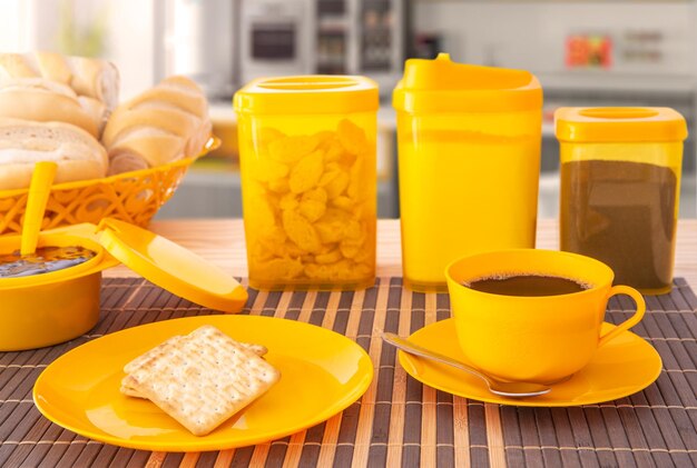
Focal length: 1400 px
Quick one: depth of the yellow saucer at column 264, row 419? ~765mm.
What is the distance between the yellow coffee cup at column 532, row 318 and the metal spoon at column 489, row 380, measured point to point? ~49mm.
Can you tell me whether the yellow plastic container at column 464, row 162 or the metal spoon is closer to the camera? The metal spoon.
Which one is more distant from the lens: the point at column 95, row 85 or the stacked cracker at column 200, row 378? The point at column 95, row 85.
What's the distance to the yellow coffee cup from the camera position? ~768mm.
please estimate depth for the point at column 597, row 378 ~809mm.
